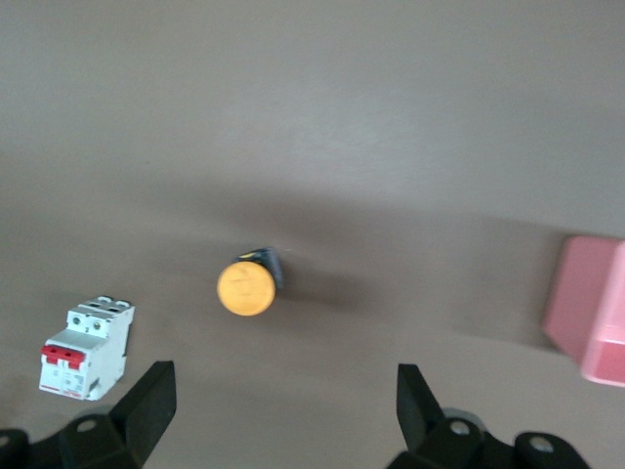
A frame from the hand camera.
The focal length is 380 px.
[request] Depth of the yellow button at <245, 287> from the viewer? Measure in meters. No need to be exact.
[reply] 0.27m
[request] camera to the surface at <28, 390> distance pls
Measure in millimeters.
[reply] 367mm
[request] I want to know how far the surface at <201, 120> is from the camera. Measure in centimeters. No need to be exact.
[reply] 33cm
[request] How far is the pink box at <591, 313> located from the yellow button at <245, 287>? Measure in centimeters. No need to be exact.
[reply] 27cm
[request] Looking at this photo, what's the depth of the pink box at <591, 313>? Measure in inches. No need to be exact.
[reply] 11in
